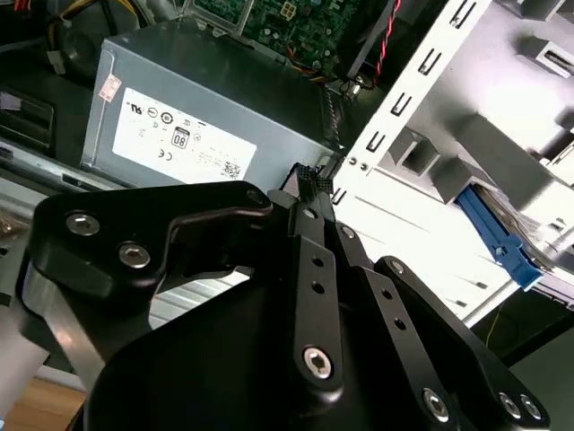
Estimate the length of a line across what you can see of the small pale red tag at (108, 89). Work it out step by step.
Real size ≈ 1.4 cm
Endpoints: (103, 99), (116, 77)
Size in pixels = √((116 - 103)² + (99 - 77)²) = 26 px
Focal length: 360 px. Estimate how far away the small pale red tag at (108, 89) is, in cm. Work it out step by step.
Distance = focal length · real size / size in pixels = 360 · 1.4 / 26 = 19.4 cm
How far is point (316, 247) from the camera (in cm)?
10.0
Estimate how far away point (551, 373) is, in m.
1.580
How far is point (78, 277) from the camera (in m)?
0.067
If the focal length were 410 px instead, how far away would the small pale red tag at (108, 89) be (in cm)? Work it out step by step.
Distance = focal length · real size / size in pixels = 410 · 1.4 / 26 = 22.1 cm
